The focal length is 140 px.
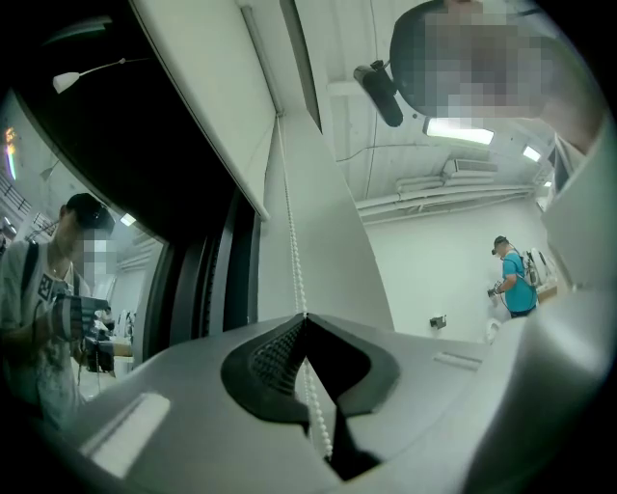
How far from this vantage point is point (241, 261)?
0.259 m

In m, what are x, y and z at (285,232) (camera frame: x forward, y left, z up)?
(0.315, 0.045, 0.030)

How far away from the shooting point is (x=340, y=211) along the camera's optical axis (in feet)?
1.016

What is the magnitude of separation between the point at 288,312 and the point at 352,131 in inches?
67.58

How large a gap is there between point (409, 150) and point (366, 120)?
2.381 ft

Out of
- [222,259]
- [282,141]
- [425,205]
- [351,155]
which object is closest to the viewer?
[222,259]

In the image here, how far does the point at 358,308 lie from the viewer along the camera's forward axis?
0.215 m

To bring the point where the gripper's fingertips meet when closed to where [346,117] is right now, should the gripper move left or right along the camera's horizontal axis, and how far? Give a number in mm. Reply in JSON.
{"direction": "right", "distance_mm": 379}

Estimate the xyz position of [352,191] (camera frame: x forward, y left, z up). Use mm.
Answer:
(1987, -665, 788)

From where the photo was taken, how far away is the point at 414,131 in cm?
117.1

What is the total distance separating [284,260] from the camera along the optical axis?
28.3 cm

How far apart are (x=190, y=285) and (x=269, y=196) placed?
0.944 ft

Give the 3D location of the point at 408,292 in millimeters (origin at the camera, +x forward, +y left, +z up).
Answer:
(1650, -1346, -624)

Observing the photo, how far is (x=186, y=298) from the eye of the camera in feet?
0.601

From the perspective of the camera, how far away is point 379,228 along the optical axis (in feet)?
6.843

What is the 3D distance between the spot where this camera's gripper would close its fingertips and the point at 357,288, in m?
0.144

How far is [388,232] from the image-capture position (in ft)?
6.686

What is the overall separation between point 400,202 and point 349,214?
194.3 cm

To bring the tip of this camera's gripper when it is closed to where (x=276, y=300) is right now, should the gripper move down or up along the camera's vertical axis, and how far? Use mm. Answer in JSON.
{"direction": "down", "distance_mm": 45}

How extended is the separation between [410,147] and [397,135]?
0.266m

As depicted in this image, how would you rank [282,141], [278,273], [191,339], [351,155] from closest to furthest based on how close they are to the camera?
1. [191,339]
2. [278,273]
3. [282,141]
4. [351,155]

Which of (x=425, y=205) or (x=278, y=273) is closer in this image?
(x=278, y=273)

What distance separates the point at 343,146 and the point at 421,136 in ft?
3.250

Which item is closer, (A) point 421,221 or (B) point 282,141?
(B) point 282,141

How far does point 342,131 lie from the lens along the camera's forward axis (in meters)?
1.246

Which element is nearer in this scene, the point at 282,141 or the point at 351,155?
the point at 282,141

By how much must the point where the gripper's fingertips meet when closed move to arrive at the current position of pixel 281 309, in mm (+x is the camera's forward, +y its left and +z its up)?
(130, 51, -57)
